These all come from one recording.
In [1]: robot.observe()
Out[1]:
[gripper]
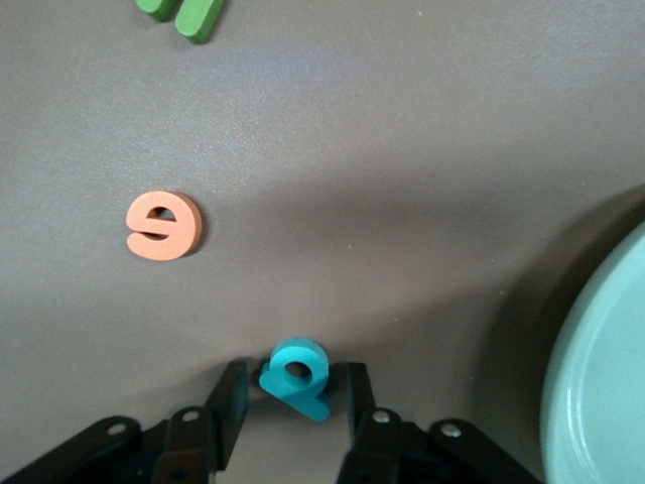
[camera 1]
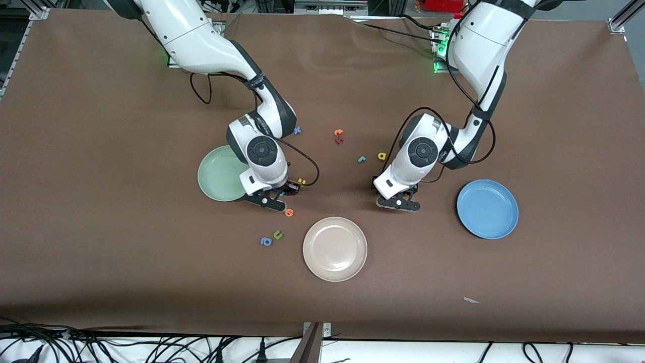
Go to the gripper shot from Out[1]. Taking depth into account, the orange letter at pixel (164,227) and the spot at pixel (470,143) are twelve centimetres apart.
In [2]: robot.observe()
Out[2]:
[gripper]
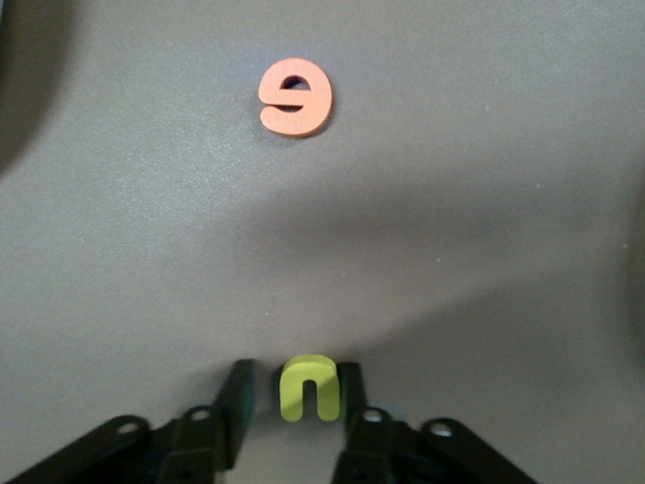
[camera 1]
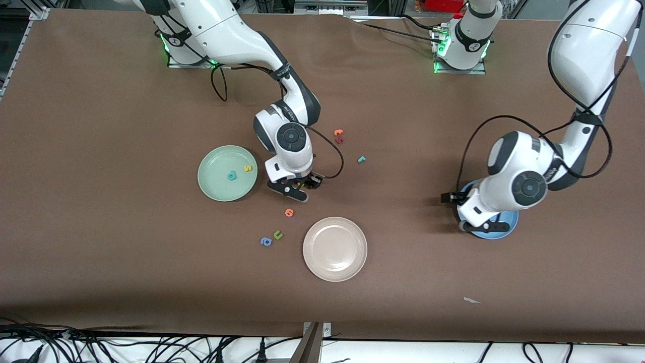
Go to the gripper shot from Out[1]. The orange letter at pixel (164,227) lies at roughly fourteen centimetres from the camera.
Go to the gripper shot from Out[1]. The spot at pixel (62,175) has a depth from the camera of fifteen centimetres.
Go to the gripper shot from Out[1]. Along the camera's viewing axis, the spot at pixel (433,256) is fifteen centimetres out.
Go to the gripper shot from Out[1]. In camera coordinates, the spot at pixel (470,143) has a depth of fifteen centimetres.
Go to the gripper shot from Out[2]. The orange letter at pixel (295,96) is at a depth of thirteen centimetres.
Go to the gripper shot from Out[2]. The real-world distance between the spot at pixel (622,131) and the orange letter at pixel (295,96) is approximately twelve centimetres.
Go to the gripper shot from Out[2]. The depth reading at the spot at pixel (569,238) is fifteen centimetres.
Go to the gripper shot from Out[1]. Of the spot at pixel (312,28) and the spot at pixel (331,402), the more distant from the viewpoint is the spot at pixel (331,402).
